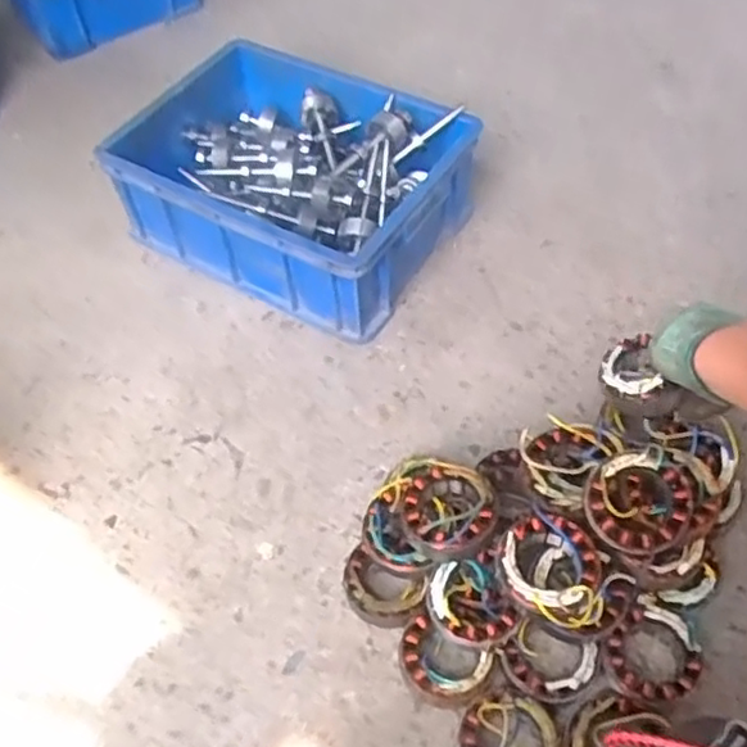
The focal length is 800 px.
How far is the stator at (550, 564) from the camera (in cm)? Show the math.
Edges: (558, 516), (558, 628)
Actual size: about 9.7 cm
Size in the image = 628 - 516 = 112 px
Distance from the camera = focal length * actual size / size in the image = 800 * 9.7 / 112 = 69.3 cm
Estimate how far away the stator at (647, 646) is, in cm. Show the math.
Edges: (649, 600), (649, 704)
Actual size: about 9.4 cm
Size in the image = 704 - 600 = 104 px
Distance from the camera = focal length * actual size / size in the image = 800 * 9.4 / 104 = 72.3 cm
